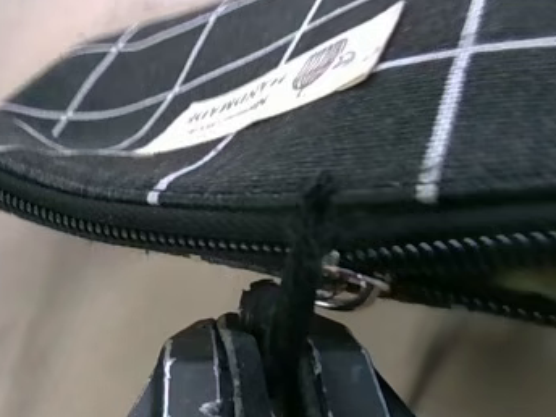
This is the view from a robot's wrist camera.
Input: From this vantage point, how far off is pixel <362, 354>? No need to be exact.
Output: Close to 0.08 meters.
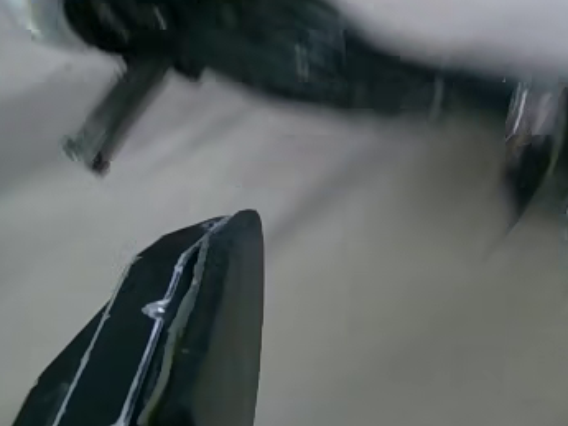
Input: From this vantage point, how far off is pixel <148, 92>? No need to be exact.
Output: Close to 0.23 meters.
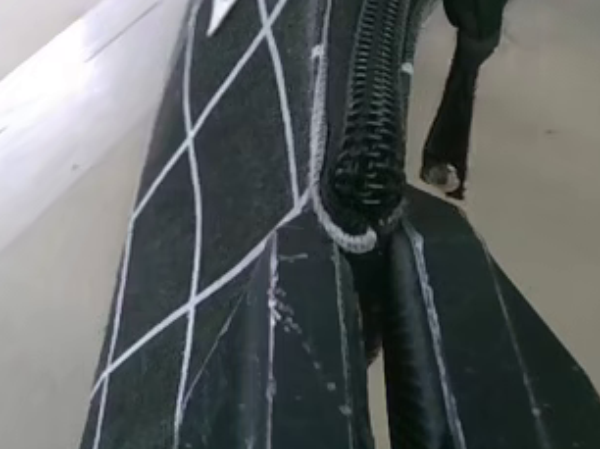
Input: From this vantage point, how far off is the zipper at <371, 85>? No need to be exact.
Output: Close to 0.09 meters.
